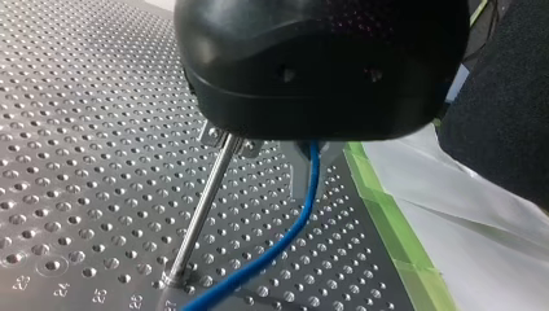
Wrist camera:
Is it the case that the surface at (386, 152) lies farther from the camera than the post seen at (203, 210)?
yep
What distance is there between the surface at (150, 158) and the post seen at (203, 210) in millimetres?
145 millimetres
Which one is more in the foreground, the surface at (531, 101) or the surface at (328, 261)?
the surface at (328, 261)
dist the surface at (17, 162) to the surface at (328, 261) in millimetres?
246 millimetres
Checking: how far is the surface at (500, 222) from my camera right now in millimetres?
564 millimetres
The surface at (206, 249) is how far from the camera in millimetres?
283 millimetres
